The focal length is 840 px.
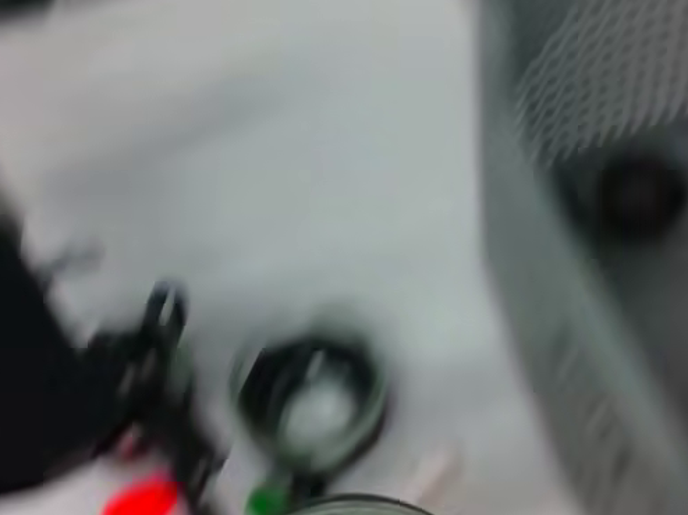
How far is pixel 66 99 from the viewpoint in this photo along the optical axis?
589mm

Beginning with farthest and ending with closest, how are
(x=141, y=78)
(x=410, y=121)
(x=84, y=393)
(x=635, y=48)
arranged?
(x=141, y=78) > (x=410, y=121) > (x=635, y=48) > (x=84, y=393)

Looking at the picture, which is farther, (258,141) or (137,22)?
(137,22)

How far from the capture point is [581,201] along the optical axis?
1.529 ft

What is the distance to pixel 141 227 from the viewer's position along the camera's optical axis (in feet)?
1.699

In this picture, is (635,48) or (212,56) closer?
(635,48)

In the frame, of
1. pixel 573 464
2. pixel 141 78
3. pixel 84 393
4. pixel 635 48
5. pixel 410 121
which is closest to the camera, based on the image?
pixel 84 393

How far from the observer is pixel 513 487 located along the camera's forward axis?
399mm

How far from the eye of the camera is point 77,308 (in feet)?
1.617

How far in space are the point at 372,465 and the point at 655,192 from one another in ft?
0.676

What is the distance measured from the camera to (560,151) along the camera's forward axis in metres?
0.469

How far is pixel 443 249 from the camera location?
1.555 feet

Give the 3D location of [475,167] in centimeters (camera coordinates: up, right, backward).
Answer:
(5.3, 7.8, -50.0)

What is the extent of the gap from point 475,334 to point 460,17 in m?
0.237

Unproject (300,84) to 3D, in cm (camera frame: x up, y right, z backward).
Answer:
(11.6, -2.9, -56.0)

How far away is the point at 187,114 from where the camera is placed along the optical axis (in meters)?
0.563

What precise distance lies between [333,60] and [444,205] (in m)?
0.144

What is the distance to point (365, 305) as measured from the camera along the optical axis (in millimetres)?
463

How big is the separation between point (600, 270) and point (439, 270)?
0.275 feet

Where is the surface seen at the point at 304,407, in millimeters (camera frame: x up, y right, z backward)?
(-77, -20, -433)

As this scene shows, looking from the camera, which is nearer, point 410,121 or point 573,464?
point 573,464

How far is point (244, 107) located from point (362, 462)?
25.6cm

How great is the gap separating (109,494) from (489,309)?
0.217 m
